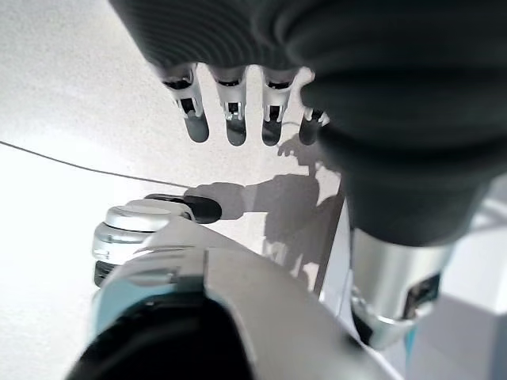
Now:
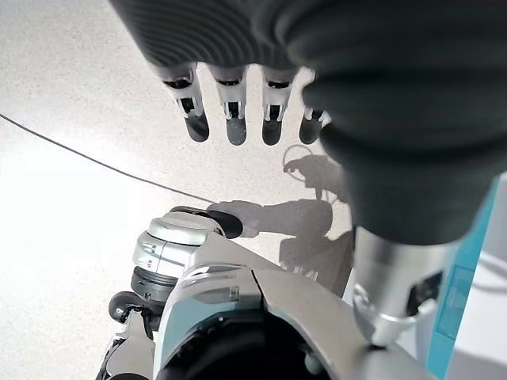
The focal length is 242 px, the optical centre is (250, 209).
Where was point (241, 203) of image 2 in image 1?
[219, 185]
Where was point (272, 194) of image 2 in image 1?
[250, 173]
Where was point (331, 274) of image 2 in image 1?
[317, 247]
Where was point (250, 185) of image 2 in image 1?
[227, 166]
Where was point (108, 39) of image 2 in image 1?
[54, 19]
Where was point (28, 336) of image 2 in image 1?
[14, 340]
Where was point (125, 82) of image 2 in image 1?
[78, 65]
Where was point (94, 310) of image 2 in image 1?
[79, 308]
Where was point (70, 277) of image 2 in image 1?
[47, 278]
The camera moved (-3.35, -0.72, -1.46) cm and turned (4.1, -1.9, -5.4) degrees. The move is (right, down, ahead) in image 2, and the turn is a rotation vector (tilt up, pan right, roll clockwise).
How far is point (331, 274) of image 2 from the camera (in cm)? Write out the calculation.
Same point in image 1: (317, 247)
Lens distortion: small
Without the rotation = (317, 247) rotated by (-4.1, 1.9, 5.4) degrees = (322, 272)
Shift in x = 322 - 331 = -9 px, too small to triangulate
Estimated depth ~ 78.2 cm
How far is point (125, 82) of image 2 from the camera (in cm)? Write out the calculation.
Same point in image 1: (78, 65)
Lens distortion: small
Without the rotation = (78, 65) rotated by (-4.1, 1.9, 5.4) degrees = (109, 76)
Shift in x = 109 - 125 = -16 px
Pixels from centre = 109 - 250 = -141 px
Depth = (focal length * move right - pixels from centre * move ahead) / shift = (242 * (-3.35) - (-141) * (-1.46)) / (-16) = (-810.7 - 205.86) / (-16) = -1016.56 / (-16) = 63.5 cm
